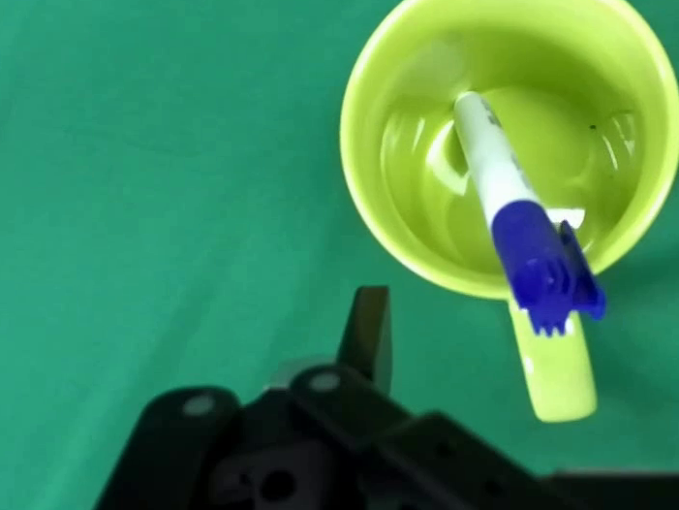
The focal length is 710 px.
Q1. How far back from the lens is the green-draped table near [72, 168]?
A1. 31.4 cm

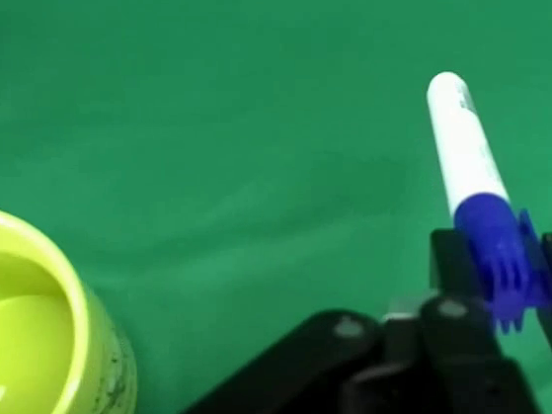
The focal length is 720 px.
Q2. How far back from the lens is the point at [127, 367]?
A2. 27.6 cm

